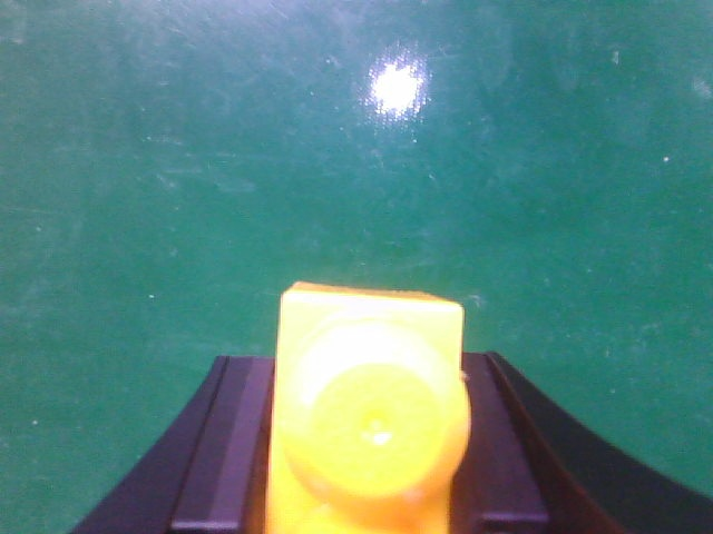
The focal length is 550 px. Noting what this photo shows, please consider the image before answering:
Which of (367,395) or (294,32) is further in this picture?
(294,32)

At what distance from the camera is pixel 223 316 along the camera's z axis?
0.178 m

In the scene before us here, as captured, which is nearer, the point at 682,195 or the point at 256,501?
the point at 256,501

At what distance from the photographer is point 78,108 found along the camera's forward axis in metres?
0.180

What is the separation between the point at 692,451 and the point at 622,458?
119 millimetres

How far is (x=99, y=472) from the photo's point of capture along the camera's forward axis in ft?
0.576

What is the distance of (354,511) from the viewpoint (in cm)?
8.9

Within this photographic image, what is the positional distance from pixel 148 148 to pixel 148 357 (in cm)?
6.8

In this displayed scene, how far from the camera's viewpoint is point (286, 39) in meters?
0.182

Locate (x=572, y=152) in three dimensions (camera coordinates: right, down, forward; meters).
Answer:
(0.072, -0.032, 0.184)

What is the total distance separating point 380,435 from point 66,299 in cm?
13.4

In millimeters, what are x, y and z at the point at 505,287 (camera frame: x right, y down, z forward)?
(49, 12, 181)

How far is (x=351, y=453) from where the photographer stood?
0.278 feet

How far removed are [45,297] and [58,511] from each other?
0.221ft

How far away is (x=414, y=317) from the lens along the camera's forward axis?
99 millimetres

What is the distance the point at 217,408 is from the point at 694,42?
0.192 m

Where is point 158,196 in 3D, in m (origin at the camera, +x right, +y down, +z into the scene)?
(-0.063, -0.017, 0.180)

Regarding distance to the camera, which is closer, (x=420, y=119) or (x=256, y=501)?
(x=256, y=501)

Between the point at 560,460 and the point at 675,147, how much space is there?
5.53 inches

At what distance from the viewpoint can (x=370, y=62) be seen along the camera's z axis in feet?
0.600

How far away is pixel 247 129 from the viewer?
0.181 metres
